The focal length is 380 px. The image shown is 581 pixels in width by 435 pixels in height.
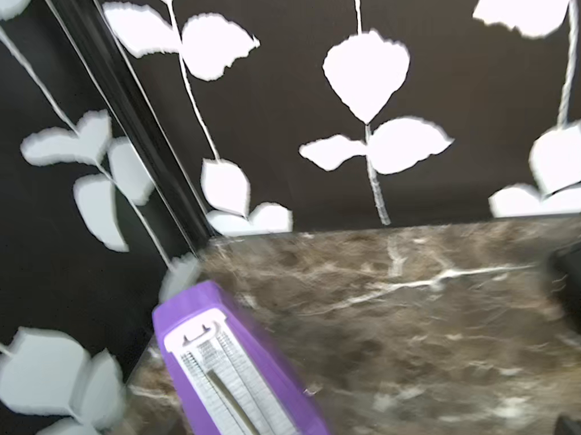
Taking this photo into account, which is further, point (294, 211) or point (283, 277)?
point (294, 211)

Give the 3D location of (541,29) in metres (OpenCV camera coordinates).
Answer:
(0.240, -0.170, 0.326)

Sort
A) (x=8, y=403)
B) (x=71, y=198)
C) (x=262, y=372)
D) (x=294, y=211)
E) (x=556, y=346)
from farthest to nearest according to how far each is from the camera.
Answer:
(x=294, y=211), (x=71, y=198), (x=8, y=403), (x=556, y=346), (x=262, y=372)

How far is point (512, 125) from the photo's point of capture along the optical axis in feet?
1.28

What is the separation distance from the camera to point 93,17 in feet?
1.46

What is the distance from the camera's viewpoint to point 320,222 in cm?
55.9

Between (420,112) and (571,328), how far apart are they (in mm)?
267

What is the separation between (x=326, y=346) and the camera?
41.5cm

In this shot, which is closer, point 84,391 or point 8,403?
point 8,403

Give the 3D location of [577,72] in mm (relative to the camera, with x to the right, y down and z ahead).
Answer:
(290, -139, 337)

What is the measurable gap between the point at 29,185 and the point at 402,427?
40.7 centimetres

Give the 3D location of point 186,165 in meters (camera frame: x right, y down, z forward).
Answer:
(-0.130, -0.065, 0.550)

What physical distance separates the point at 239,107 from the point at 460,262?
12.50 inches

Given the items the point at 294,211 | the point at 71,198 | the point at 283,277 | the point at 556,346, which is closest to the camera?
the point at 556,346

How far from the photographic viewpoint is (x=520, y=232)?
1.457 feet

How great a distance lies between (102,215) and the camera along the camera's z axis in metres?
0.49

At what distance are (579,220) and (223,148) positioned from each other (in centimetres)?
46.7

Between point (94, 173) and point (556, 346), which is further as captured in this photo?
point (94, 173)

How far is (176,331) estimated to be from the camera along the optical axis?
22.5cm

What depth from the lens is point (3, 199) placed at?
1.316ft

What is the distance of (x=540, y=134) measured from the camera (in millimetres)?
386

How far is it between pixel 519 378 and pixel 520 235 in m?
0.19

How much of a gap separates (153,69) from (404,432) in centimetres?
44.3
